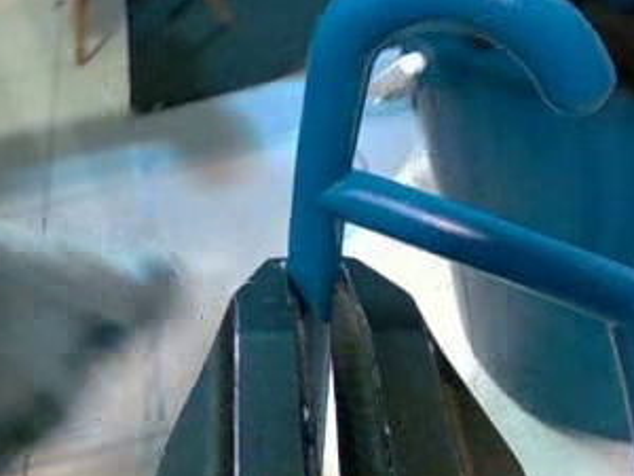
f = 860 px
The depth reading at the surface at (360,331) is 0.090 metres.
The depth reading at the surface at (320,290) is 0.101 metres.
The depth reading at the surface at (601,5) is 0.333 metres.
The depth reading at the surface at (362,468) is 0.079 metres.
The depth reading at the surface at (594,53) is 0.087 metres.
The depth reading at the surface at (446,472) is 0.075 metres.
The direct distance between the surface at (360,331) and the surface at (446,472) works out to 0.019 metres.
